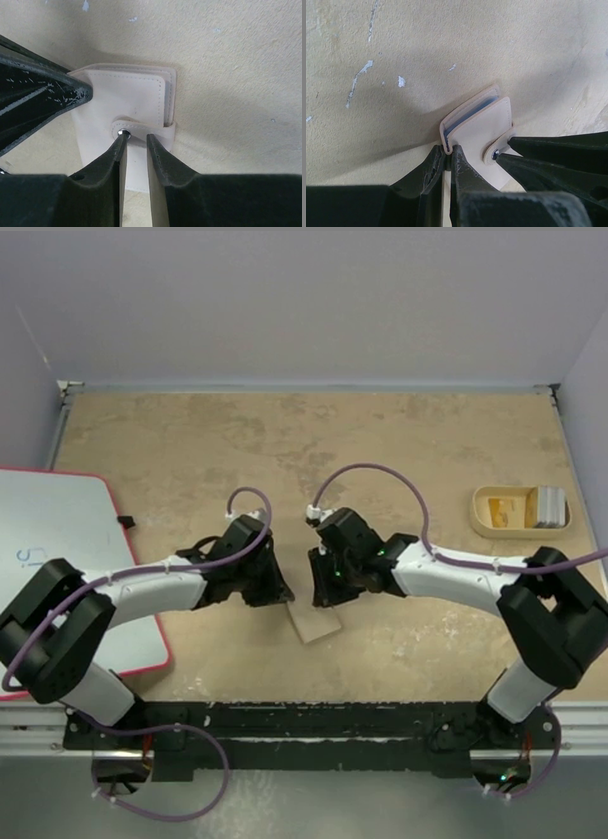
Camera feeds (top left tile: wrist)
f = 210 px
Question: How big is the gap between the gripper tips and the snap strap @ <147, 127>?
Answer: I estimate 0.011 m.

